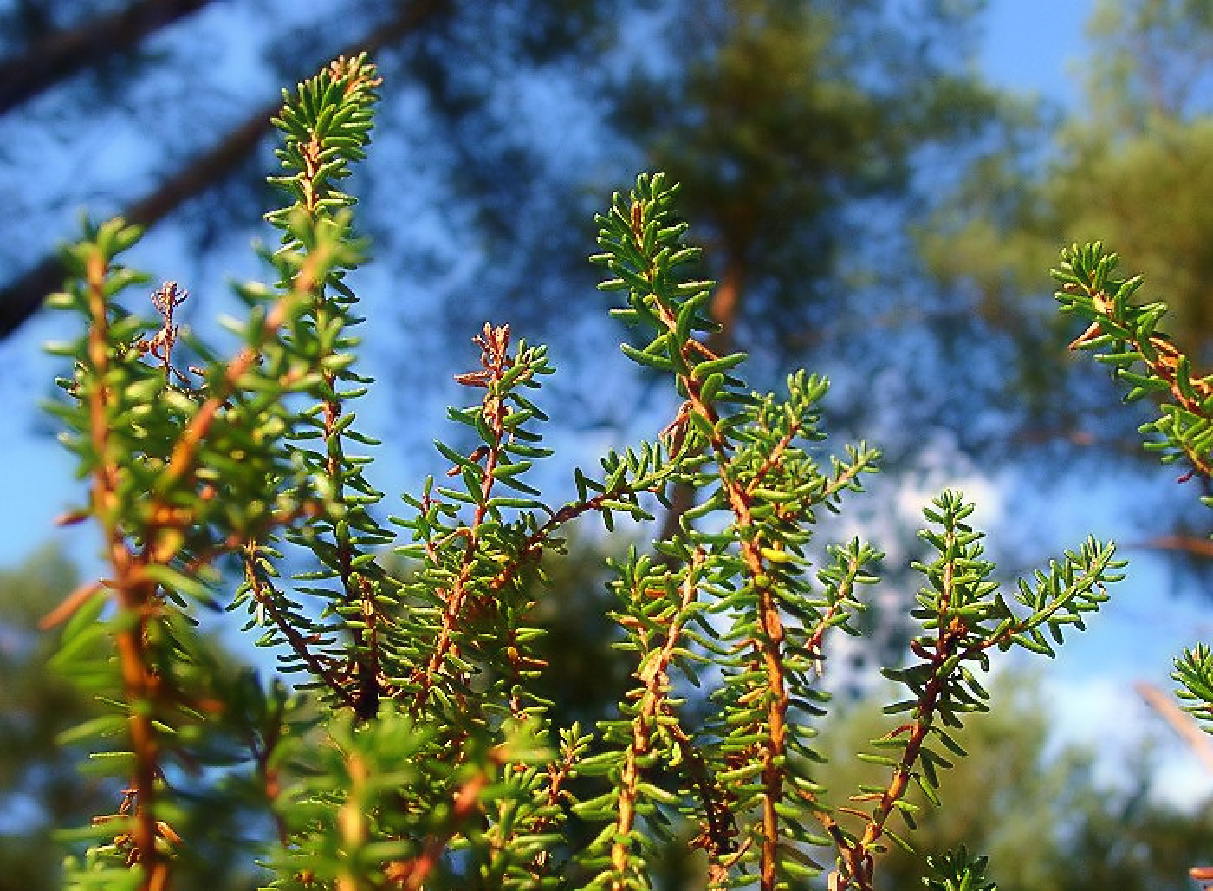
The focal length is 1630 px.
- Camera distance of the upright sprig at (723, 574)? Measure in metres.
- 0.199 m
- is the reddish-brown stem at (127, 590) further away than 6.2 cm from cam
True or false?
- true
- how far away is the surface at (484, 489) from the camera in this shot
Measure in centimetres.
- 22.7 cm
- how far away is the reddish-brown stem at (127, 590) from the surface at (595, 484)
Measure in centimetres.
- 8.6 cm
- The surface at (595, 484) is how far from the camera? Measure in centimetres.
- 22.2 cm
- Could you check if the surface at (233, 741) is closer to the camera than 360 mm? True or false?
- true
